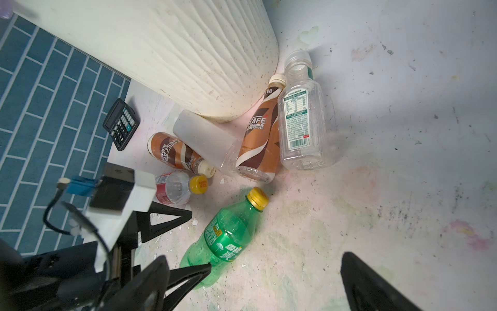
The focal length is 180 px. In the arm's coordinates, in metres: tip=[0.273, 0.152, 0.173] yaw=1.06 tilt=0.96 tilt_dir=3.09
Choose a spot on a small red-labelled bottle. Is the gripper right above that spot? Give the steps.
Small red-labelled bottle: pixel (175, 190)
Where the gripper would land: (319, 244)
Error right in the image: about -0.230 m
Error up in the image: about 0.083 m
Image right, in the arm's axes = (cos(yaw), sin(yaw)) = (cos(1.06), sin(1.06)) = (0.489, 0.872)
Image up, in the arm's axes = (-sin(yaw), cos(yaw)) = (-0.872, 0.489)
Move = error right * image right + error up * image up = -0.230 * (0.489, 0.872) + 0.083 * (-0.872, 0.489) = (-0.185, -0.160) m
Goal = tip + move = (0.273, 0.152) + (-0.185, -0.160) = (0.088, -0.008) m
Distance to move = sqrt((-0.185)^2 + (-0.160)^2) = 0.245 m
Lined up (within 0.02 m)? 0.245 >= 0.02, so no
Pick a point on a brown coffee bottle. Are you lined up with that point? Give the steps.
Brown coffee bottle: pixel (257, 134)
Where the gripper would land: (319, 244)
Error right in the image: about -0.048 m
Error up in the image: about 0.131 m
Image right, in the arm's axes = (cos(yaw), sin(yaw)) = (cos(1.06), sin(1.06)) = (0.489, 0.872)
Image up, in the arm's axes = (-sin(yaw), cos(yaw)) = (-0.872, 0.489)
Move = error right * image right + error up * image up = -0.048 * (0.489, 0.872) + 0.131 * (-0.872, 0.489) = (-0.138, 0.022) m
Goal = tip + move = (0.273, 0.152) + (-0.138, 0.022) = (0.135, 0.174) m
Distance to move = sqrt((-0.138)^2 + 0.022^2) = 0.140 m
Lined up (within 0.02 m)? 0.140 >= 0.02, so no
